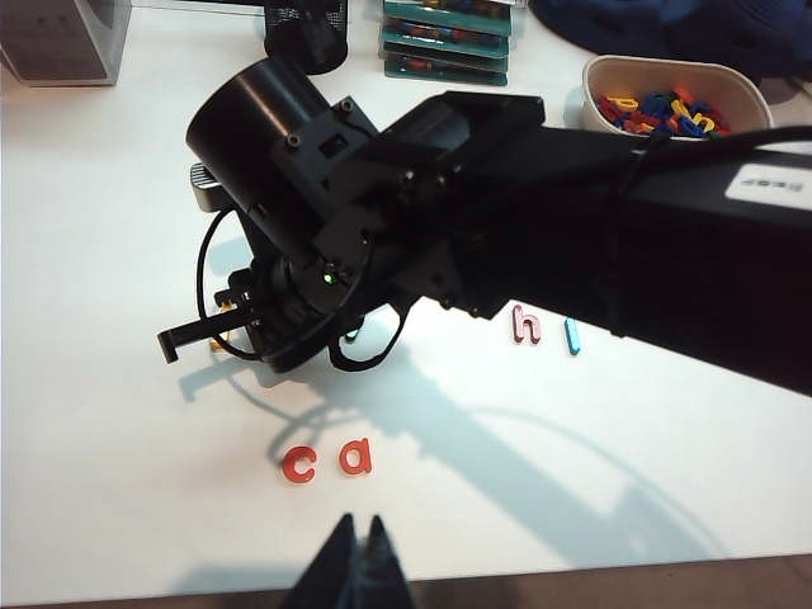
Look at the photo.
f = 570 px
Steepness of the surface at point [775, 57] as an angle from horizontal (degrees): 79
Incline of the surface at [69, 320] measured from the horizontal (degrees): 0
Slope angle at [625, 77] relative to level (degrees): 75
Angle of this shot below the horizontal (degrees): 60
